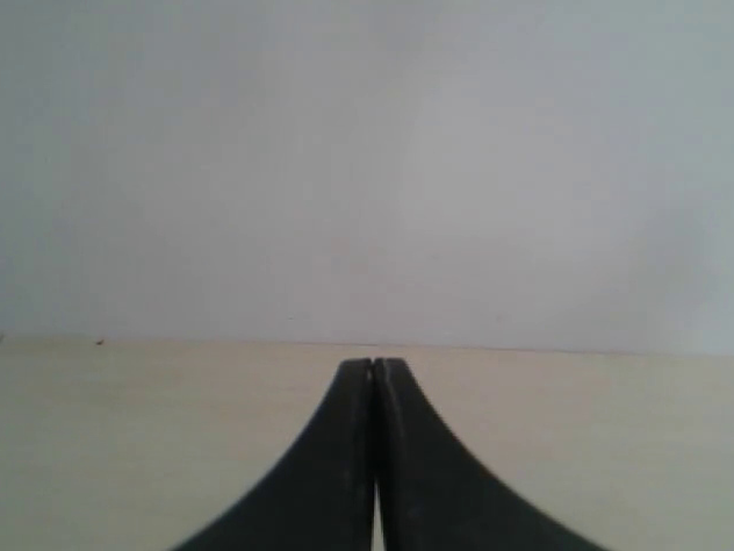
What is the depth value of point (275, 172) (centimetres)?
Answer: Roughly 62.9 cm.
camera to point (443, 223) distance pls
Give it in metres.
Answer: Depth: 0.661 m.
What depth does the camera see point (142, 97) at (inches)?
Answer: I'd estimate 23.3 in.
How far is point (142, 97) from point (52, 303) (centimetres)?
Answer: I'd say 26.8 cm.
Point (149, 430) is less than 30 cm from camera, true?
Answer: nope
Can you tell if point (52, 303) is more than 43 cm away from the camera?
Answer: yep
